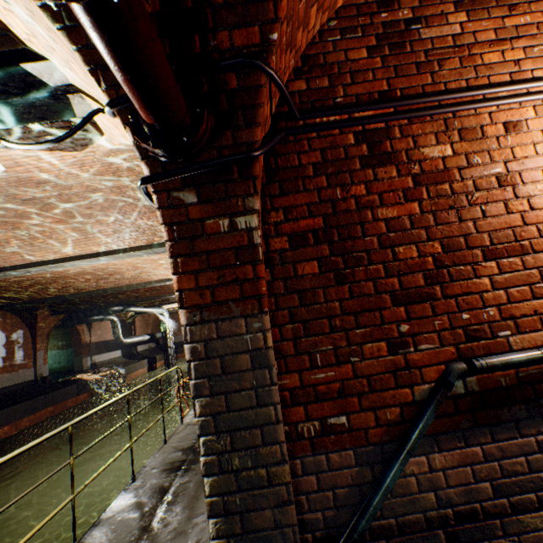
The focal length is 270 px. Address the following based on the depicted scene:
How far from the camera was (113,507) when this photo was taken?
11.8 ft

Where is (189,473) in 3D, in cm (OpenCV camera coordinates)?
(-119, 292, 393)

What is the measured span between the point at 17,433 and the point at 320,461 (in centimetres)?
1701

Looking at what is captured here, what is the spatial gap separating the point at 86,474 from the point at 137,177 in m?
18.2

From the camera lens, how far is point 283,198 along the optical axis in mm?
1766

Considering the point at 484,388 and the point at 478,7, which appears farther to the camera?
the point at 478,7

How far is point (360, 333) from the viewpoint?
1629mm

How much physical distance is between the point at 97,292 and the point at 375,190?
1307cm

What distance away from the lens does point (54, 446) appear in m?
14.1

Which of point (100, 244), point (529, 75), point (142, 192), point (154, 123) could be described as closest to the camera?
point (154, 123)

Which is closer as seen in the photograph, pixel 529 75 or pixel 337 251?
pixel 337 251

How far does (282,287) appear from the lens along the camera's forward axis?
5.49ft

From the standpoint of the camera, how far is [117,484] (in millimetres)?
14188

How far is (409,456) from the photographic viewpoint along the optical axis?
143 centimetres

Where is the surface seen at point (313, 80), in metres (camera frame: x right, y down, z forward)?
(0.29, -1.34, 1.90)

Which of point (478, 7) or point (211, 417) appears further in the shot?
point (478, 7)

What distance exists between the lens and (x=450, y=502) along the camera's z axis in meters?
1.48

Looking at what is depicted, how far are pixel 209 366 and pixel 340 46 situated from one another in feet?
7.62

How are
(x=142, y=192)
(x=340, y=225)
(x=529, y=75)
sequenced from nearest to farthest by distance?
(x=142, y=192), (x=340, y=225), (x=529, y=75)

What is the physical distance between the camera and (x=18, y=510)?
1166 centimetres

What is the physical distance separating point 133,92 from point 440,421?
2.25m

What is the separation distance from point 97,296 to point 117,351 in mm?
11976

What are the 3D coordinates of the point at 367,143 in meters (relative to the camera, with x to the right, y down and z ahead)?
(0.65, -0.86, 1.82)
